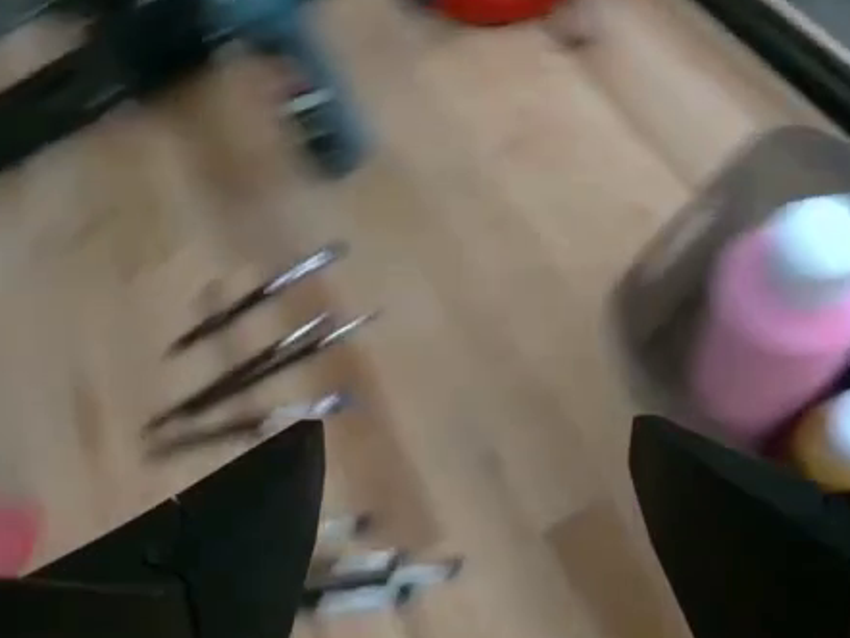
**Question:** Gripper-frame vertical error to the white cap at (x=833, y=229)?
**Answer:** 2.1 centimeters up

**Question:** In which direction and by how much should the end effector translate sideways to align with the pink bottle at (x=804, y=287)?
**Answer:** 10.2 centimeters right

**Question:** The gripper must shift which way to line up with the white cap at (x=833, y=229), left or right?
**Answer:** right

